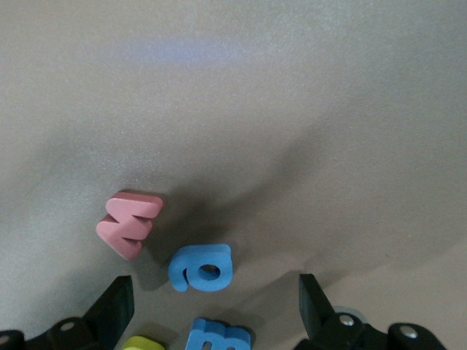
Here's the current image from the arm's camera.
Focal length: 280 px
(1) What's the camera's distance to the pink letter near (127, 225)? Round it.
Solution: About 14 centimeters.
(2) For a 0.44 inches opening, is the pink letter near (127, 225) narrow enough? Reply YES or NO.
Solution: NO
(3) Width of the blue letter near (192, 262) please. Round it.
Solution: 3 centimeters wide.
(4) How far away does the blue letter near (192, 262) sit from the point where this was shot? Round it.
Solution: Estimated at 14 centimeters.
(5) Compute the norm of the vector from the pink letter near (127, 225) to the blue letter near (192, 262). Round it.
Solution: Best guess: 4 centimeters.
